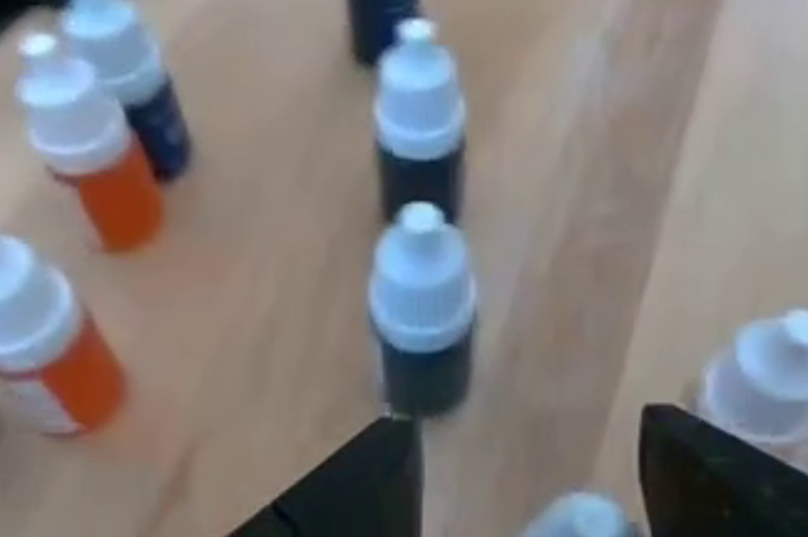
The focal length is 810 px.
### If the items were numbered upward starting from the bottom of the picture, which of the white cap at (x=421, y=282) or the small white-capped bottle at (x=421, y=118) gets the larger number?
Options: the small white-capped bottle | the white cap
the small white-capped bottle

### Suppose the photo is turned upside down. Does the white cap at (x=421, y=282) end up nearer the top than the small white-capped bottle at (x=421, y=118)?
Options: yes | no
yes

